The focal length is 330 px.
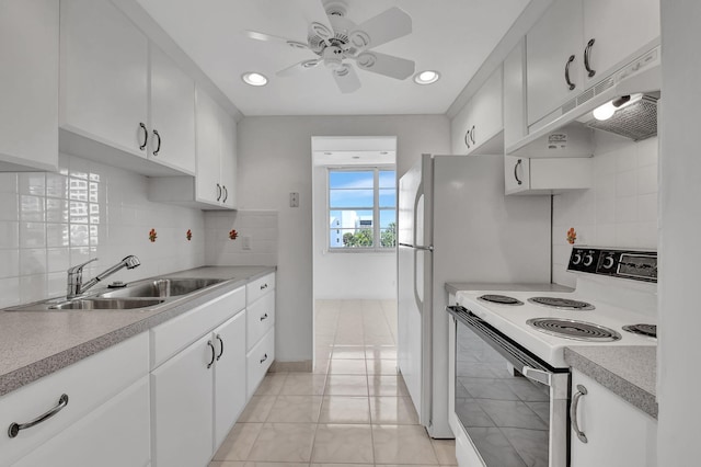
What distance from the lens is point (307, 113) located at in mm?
2855

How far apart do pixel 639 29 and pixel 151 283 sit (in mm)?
2451

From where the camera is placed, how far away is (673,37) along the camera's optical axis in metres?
0.48

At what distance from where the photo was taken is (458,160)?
190cm

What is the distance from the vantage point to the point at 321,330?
409 centimetres

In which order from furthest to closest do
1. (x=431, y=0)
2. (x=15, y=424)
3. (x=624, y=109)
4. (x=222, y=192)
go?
1. (x=222, y=192)
2. (x=431, y=0)
3. (x=624, y=109)
4. (x=15, y=424)

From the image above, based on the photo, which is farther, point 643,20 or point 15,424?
point 643,20

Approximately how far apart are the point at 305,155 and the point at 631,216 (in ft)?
7.44

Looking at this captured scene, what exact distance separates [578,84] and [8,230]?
7.35 feet

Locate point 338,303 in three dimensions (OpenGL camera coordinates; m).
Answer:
(-0.20, -1.21, -5.75)

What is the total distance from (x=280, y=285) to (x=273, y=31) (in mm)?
1911

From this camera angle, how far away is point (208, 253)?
2.89m

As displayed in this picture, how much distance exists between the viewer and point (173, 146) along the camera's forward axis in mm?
1863

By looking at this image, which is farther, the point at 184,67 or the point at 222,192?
the point at 222,192

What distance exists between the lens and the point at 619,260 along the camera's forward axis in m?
1.31

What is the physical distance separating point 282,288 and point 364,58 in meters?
1.96

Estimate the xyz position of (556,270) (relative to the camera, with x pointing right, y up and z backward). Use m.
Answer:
(1.15, -0.20, -1.85)

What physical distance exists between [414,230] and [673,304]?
1.66 meters

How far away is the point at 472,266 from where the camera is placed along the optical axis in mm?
1886

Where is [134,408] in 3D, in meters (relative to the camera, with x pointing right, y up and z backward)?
(-0.67, -0.54, -1.02)

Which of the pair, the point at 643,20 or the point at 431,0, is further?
the point at 431,0

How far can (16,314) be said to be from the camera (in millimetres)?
1117

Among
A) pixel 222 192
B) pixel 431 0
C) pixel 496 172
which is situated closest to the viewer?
pixel 431 0
